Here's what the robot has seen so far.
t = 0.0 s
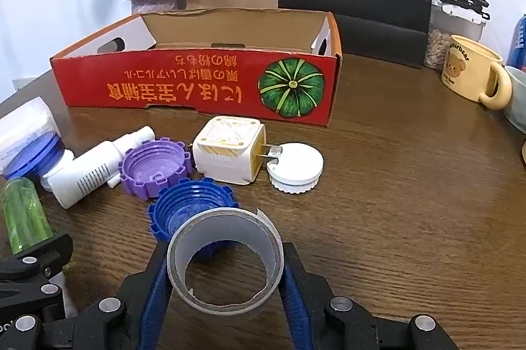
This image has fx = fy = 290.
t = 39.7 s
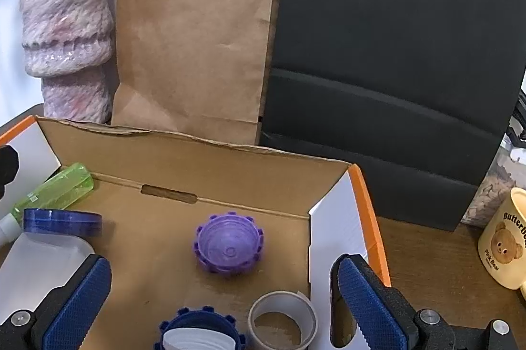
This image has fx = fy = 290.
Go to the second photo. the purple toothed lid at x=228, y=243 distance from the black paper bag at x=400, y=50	21cm
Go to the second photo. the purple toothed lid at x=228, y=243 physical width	5cm
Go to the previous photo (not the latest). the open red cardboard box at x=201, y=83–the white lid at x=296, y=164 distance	13cm
